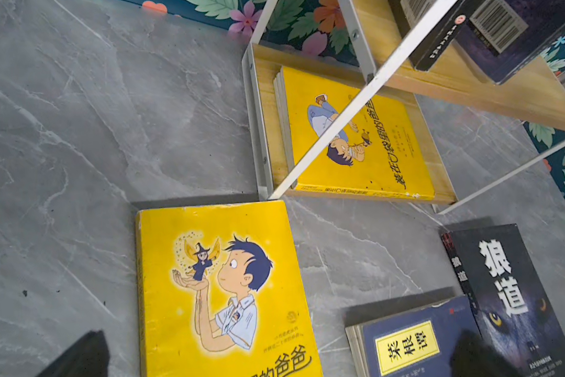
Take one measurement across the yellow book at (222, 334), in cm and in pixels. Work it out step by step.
Real size ≈ 14.6 cm
Edges: (141, 339), (312, 330)
Size in the image = √((312 - 141)² + (339 - 330)²) = 171 px
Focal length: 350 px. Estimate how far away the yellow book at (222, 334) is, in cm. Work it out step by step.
Depth = focal length × real size / size in the image = 350 × 14.6 / 171 = 29.9 cm
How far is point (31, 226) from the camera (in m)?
0.282
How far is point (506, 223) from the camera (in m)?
0.536
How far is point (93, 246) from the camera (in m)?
0.296
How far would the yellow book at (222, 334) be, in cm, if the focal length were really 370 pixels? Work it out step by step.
Depth = focal length × real size / size in the image = 370 × 14.6 / 171 = 31.6 cm
